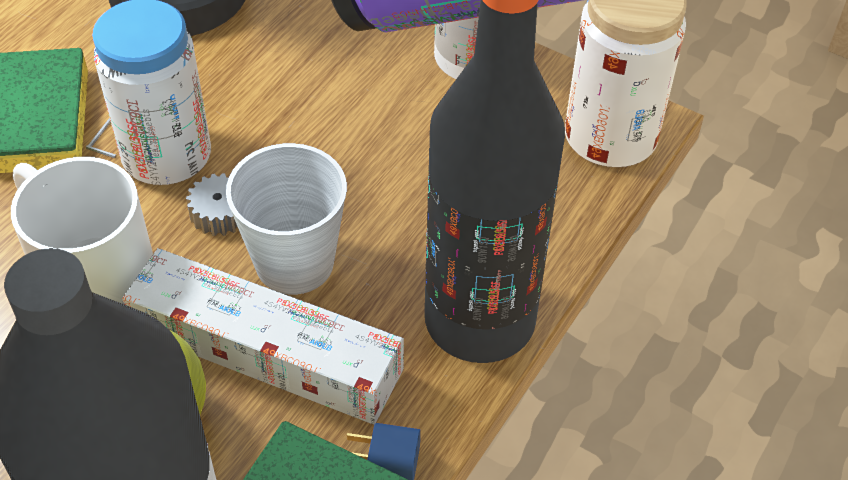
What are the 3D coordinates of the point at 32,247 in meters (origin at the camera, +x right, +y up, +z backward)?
(-0.243, -0.005, -0.769)

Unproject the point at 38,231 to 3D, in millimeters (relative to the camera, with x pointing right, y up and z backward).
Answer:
(-257, 6, -828)

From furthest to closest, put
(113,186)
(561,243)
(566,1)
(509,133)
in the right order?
(561,243) > (113,186) > (566,1) > (509,133)

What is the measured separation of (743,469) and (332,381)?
1.186 metres

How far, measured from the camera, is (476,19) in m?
0.926

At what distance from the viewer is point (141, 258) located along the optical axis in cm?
81.3

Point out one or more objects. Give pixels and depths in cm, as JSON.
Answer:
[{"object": "mug", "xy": [83, 218], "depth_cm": 85.4}, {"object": "jar", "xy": [152, 91], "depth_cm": 82.8}]

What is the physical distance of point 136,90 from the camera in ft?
2.707

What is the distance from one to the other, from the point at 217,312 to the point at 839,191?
1.591 metres

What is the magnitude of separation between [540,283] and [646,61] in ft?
0.568

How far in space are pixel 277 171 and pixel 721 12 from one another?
175.8 centimetres

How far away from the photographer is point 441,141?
2.234 feet

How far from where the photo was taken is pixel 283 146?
0.825m

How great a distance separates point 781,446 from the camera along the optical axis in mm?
1827

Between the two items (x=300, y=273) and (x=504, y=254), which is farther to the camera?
(x=300, y=273)

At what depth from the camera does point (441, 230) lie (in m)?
0.731

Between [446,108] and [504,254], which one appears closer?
[446,108]

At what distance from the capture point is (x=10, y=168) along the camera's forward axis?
908 mm
